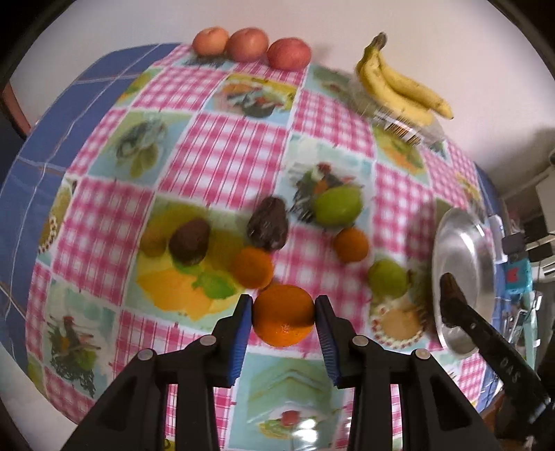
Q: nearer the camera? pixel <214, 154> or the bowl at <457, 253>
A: pixel <214, 154>
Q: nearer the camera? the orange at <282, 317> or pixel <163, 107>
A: orange at <282, 317>
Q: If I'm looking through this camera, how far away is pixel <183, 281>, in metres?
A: 0.182
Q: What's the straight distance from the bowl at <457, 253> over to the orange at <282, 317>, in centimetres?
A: 34.6
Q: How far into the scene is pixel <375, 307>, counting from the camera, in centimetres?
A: 21.7
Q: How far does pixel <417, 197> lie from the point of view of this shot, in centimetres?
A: 27.0
